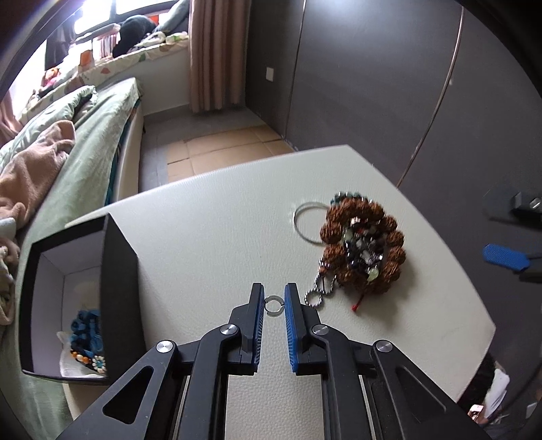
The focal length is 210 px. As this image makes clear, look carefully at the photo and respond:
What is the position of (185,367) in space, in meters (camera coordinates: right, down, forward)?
(-0.033, 0.050, 0.062)

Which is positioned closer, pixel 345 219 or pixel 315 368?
pixel 315 368

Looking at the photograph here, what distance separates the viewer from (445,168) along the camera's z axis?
401 mm

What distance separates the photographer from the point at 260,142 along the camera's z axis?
1119mm

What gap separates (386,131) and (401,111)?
0.10 m

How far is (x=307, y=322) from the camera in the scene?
3.45 inches

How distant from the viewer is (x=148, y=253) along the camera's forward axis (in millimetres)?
166

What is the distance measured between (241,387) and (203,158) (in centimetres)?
106.9

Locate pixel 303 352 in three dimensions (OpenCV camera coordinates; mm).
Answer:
(12, 46, 71)

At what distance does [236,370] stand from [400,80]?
72.5cm

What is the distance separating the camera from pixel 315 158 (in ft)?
0.89

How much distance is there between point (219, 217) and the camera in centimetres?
19.8

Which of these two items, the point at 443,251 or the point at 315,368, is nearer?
the point at 315,368

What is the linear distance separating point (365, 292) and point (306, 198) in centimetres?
11.7

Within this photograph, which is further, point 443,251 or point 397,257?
point 443,251

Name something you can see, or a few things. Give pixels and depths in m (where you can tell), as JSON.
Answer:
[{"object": "table", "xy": [210, 237], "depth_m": 0.184}, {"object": "ring", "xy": [273, 305]}, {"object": "box", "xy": [119, 271], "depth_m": 0.116}]

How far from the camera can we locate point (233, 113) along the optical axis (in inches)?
54.00

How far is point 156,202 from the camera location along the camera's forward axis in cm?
20.3
